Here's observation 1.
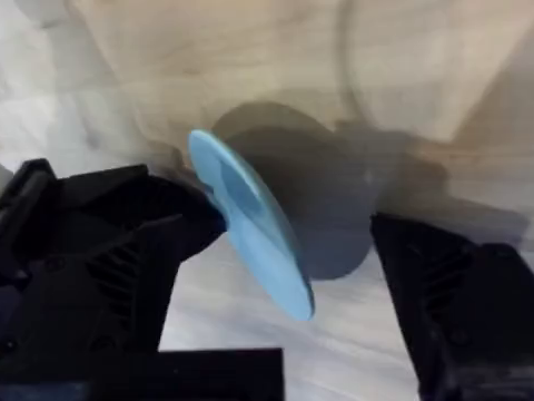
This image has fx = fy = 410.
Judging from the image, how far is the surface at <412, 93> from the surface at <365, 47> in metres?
0.027 m.
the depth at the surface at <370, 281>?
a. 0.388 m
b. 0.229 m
b. 0.229 m
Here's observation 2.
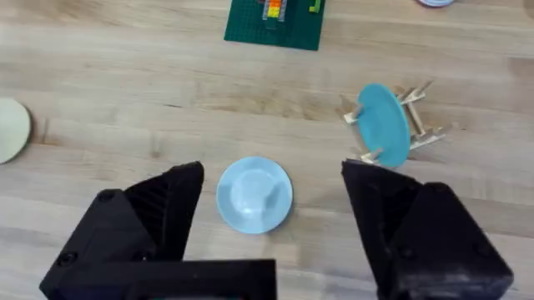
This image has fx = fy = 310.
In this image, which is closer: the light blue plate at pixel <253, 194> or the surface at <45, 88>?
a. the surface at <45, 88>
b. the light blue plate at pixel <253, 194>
b. the light blue plate at pixel <253, 194>
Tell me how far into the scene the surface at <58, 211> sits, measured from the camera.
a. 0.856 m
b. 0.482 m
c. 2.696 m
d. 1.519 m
b. 0.482 m
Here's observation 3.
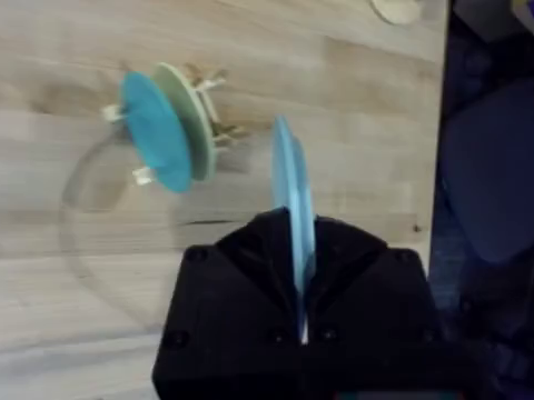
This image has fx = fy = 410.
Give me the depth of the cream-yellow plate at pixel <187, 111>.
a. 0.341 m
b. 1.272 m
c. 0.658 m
a. 0.341 m
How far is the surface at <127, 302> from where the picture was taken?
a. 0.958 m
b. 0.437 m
b. 0.437 m
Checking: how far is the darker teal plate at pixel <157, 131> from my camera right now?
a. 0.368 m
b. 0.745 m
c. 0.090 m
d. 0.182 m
a. 0.368 m
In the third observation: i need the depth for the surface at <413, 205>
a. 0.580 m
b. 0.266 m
a. 0.580 m
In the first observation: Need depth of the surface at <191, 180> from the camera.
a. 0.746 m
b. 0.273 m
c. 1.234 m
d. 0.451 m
b. 0.273 m
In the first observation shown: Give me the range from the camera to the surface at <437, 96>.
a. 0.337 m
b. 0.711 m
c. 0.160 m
c. 0.160 m
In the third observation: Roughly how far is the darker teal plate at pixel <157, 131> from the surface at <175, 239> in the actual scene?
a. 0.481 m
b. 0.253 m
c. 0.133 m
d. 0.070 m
c. 0.133 m
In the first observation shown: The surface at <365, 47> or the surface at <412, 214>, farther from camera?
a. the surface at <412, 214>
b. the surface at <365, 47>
a. the surface at <412, 214>
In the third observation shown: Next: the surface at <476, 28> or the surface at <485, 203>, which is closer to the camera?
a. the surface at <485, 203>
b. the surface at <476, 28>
a. the surface at <485, 203>
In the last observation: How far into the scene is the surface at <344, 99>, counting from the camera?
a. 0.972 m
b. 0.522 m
b. 0.522 m
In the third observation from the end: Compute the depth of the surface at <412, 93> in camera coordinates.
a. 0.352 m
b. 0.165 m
b. 0.165 m
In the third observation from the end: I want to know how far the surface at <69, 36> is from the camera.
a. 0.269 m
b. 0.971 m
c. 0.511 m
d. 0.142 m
a. 0.269 m
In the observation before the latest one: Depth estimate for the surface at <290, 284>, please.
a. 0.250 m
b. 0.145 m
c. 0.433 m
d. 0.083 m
c. 0.433 m
